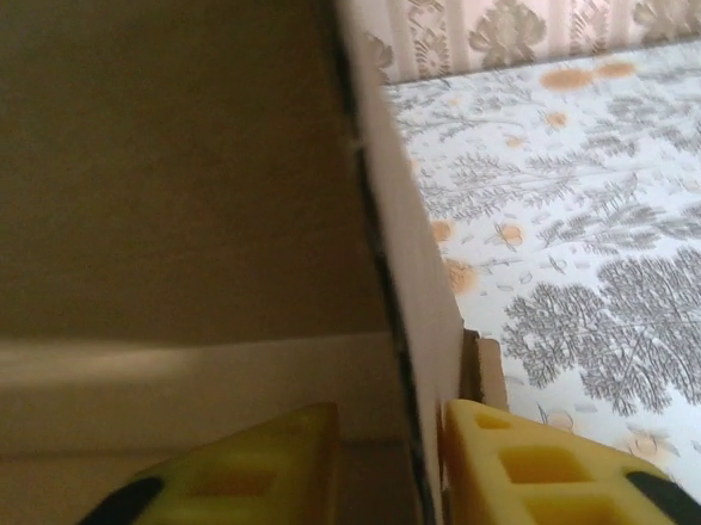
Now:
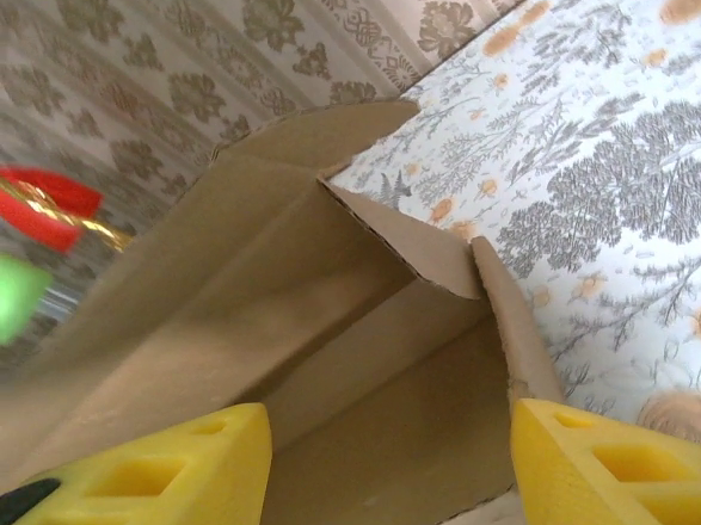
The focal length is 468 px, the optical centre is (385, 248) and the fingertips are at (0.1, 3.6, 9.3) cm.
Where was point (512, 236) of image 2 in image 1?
[532, 317]
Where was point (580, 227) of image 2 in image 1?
[643, 351]
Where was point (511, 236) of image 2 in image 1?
[530, 316]
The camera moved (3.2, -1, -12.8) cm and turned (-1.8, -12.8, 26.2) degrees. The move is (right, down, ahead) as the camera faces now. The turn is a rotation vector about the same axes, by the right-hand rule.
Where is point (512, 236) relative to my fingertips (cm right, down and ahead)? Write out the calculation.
Match in image 1: (532, 317)
Lens distortion: small
With the camera's turn undone = (532, 317) rotated by (1.8, 12.8, -26.2) degrees = (668, 204)
Parallax in x = 668 - 512 = 156 px
Pixels from centre = 668 - 385 = 283 px
Depth = (focal length * move right - pixels from centre * move ahead) / parallax = (468 * 3.2 - 283 * (-12.8)) / 156 = (1497.6 - (-3622.4)) / 156 = 5120 / 156 = 32.8 cm
Right of the camera = (x - centre x) * depth / focal length = (512 - 385) * 32.8 / 468 = 8.9 cm
Down from the camera = (y - centre y) * depth / focal length = (236 - 248) * 32.8 / 468 = -0.8 cm
Offset = (right, down, depth) - fingertips = (8.9, -0.8, 32.8) - (0.1, 3.6, 9.3) = (8.8, -4.4, 23.5) cm
Between the fingers? no
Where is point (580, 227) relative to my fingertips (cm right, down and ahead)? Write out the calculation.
Match in image 1: (643, 351)
Lens distortion: small
With the camera's turn undone = (643, 351) rotated by (1.8, 12.8, -26.2) degrees = (818, 181)
Parallax in x = 818 - 580 = 238 px
Pixels from centre = 818 - 385 = 433 px
Depth = (focal length * move right - pixels from centre * move ahead) / parallax = (468 * 3.2 - 433 * (-12.8)) / 238 = (1497.6 - (-5542.4)) / 238 = 7040 / 238 = 29.6 cm
Right of the camera = (x - centre x) * depth / focal length = (580 - 385) * 29.6 / 468 = 12.3 cm
Down from the camera = (y - centre y) * depth / focal length = (227 - 248) * 29.6 / 468 = -1.3 cm
Offset = (right, down, depth) - fingertips = (12.3, -1.3, 29.6) - (0.1, 3.6, 9.3) = (12.2, -4.9, 20.3) cm
Between the fingers? no
